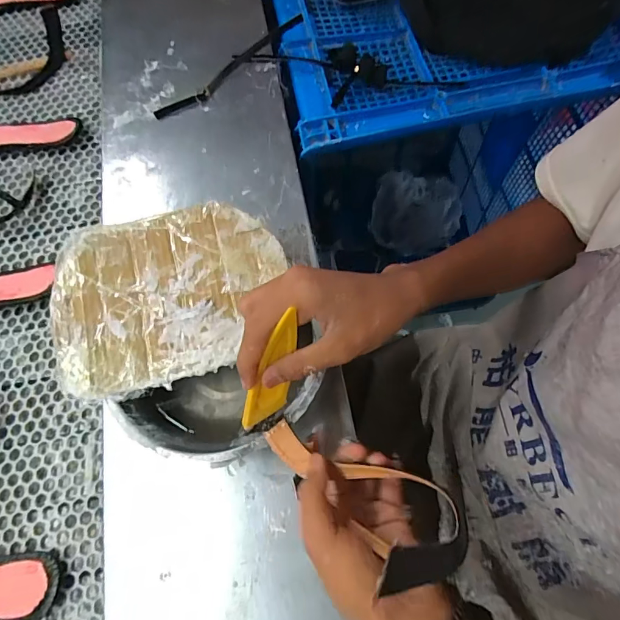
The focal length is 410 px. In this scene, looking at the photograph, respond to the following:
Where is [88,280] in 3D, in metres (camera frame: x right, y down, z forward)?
(-0.208, -0.028, 0.400)

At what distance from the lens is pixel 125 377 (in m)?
0.368

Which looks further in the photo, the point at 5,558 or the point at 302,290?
the point at 5,558

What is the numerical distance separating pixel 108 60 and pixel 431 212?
3.350 feet

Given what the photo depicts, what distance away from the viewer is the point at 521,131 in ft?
2.797

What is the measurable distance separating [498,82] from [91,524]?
71.5 centimetres

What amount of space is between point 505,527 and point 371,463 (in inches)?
7.36

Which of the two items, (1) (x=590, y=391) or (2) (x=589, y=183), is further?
(2) (x=589, y=183)

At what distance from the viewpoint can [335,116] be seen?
0.535 metres

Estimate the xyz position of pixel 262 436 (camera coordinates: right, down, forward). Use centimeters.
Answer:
(-3.9, 10.5, 34.1)

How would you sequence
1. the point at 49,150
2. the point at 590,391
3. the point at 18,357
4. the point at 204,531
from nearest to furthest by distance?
the point at 590,391
the point at 204,531
the point at 18,357
the point at 49,150

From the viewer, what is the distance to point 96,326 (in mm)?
385

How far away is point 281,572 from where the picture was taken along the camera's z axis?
35.1cm

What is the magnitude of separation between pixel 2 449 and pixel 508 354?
1.798ft

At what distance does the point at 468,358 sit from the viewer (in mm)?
483

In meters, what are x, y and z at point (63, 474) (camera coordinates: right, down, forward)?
(-0.251, 0.168, 0.433)

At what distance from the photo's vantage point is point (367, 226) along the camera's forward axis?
4.598 ft

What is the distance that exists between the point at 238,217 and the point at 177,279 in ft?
0.278

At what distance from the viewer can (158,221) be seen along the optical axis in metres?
0.418

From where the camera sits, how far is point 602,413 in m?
0.239

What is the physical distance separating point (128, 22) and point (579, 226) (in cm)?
68.1

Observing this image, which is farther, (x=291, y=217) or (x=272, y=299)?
(x=291, y=217)

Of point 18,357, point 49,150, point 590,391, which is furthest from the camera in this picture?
point 49,150
